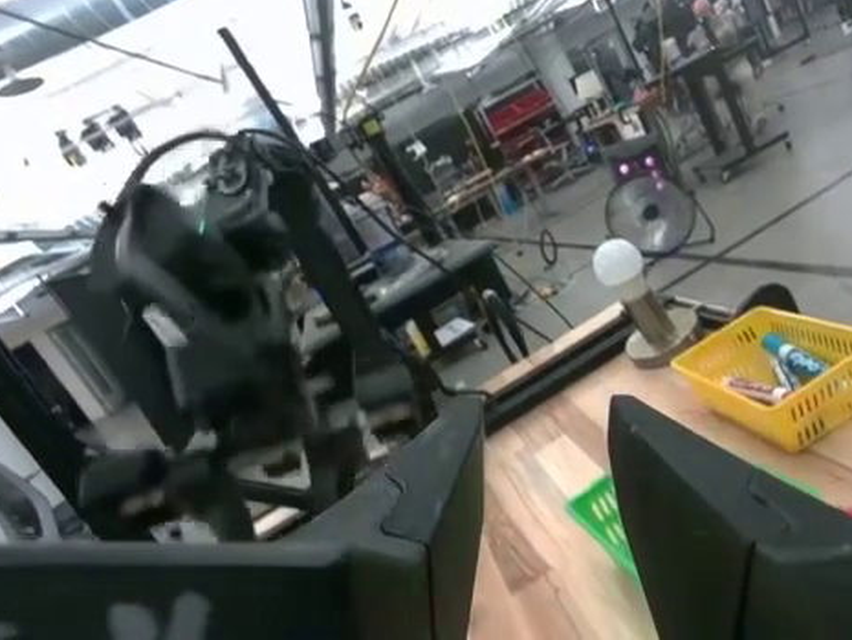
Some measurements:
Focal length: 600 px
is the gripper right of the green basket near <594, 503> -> no
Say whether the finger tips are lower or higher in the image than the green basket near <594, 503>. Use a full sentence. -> In the image, the finger tips appear higher than the green basket near <594, 503>.
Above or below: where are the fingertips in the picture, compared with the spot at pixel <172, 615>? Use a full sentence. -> In the picture, the fingertips are above the spot at pixel <172, 615>.
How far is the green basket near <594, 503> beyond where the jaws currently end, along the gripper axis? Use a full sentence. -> The gripper's remaining advance to be level with the green basket near <594, 503> is 28.6 cm.
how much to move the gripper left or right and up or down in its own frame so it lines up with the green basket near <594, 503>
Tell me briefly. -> Move 7.0 cm right and 24.7 cm down.
